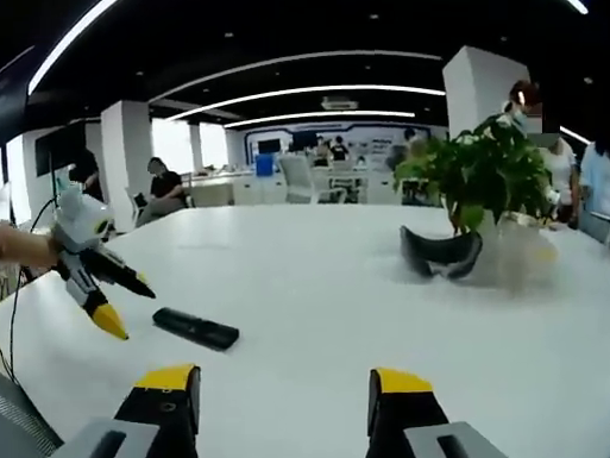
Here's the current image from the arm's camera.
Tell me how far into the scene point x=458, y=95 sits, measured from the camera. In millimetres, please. Approx. 2454 millimetres.
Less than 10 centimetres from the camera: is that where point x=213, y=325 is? No.
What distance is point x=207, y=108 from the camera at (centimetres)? Approx. 483.6 centimetres.
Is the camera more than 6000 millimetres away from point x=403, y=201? No.
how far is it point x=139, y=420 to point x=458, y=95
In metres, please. Approx. 3.631 metres.
